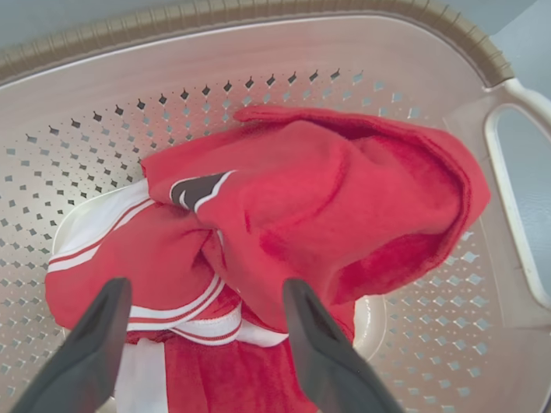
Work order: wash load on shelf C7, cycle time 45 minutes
The basket near column 184, row 13 or the surface at column 491, row 397: which one is nearer the camera?
Answer: The basket near column 184, row 13.
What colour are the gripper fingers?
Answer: Dark grey
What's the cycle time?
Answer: 45 minutes
What is the depth value of the surface at column 489, row 352?
Answer: It's roughly 20.1cm from the lens.
Of the two, the surface at column 228, row 53 and the surface at column 380, row 355, which one is farther back?
Answer: The farther one is the surface at column 380, row 355.
What's the depth of the surface at column 25, row 115 in this frame?
Answer: Around 16.9cm.
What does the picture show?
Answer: A gripper's two dark fingers reach over a perforated basket with some red and white fabric in it.
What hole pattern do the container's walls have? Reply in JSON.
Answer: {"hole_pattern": "rows of small diamond-shaped holes"}
